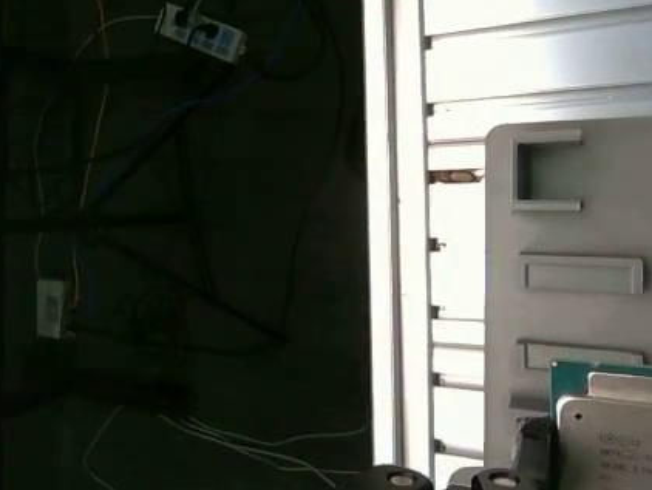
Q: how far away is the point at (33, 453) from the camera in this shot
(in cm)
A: 136.4 cm.
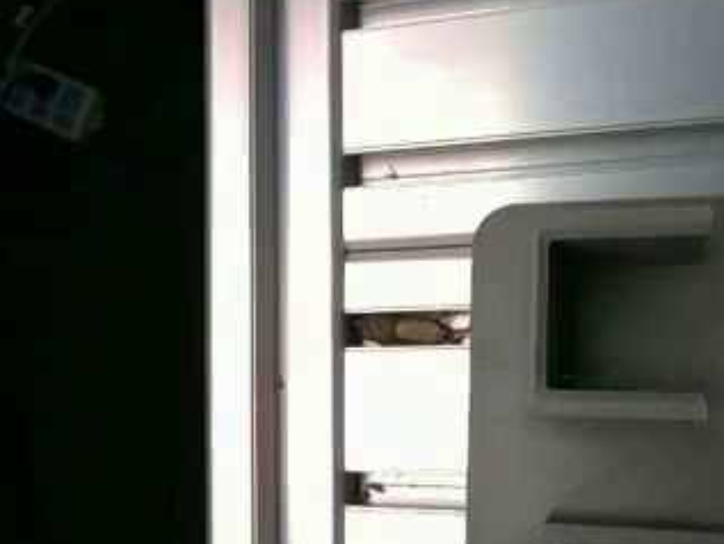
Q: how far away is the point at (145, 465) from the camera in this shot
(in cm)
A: 101.1 cm.
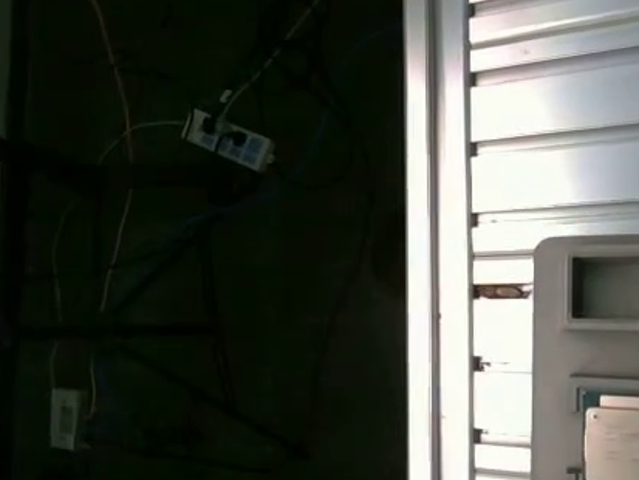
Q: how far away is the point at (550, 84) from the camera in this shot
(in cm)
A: 30.6 cm.
